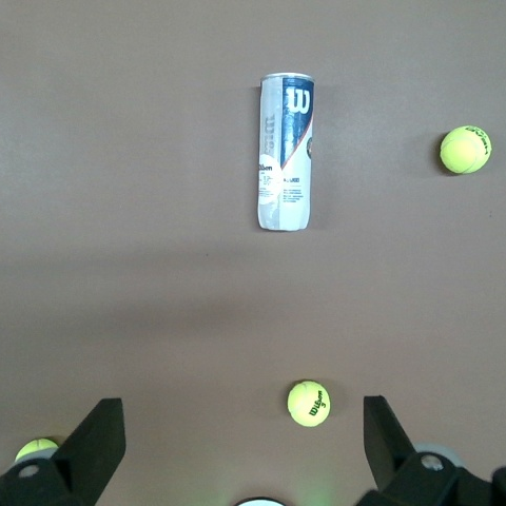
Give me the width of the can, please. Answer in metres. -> It measures about 0.069 m.
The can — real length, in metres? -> It's about 0.207 m long.
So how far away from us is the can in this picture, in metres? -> About 0.538 m.
